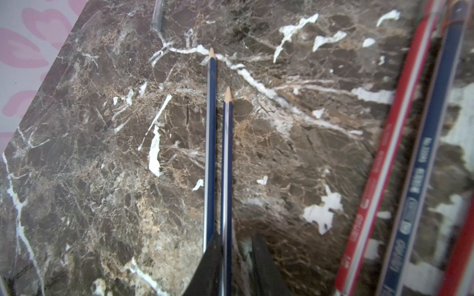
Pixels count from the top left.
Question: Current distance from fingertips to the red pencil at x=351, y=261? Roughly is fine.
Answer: 2 in in a straight line.

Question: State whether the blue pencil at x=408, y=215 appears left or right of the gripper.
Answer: Hmm, right.

